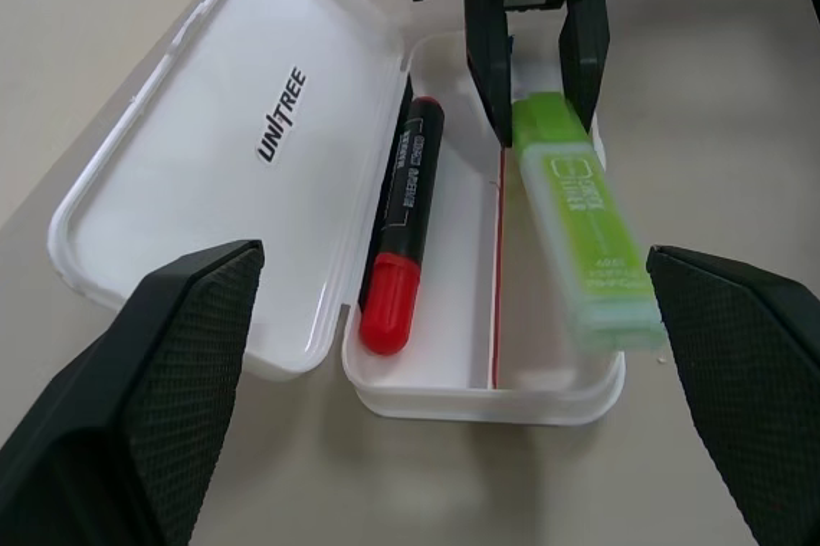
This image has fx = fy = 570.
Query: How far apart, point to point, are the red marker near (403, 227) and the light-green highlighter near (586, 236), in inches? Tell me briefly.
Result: Straight-line distance, the red marker near (403, 227) to the light-green highlighter near (586, 236): 3.0 in.
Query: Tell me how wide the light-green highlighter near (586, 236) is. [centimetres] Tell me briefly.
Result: The real-world width of the light-green highlighter near (586, 236) is close to 2.4 cm.
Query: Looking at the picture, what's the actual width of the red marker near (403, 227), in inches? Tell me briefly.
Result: The red marker near (403, 227) measures 0.6 in across.
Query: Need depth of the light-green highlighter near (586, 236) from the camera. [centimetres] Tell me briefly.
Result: From the viewpoint of this photo, the light-green highlighter near (586, 236) is 16.5 cm away.
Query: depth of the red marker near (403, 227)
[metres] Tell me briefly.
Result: From the lens, the red marker near (403, 227) is about 0.218 m away.
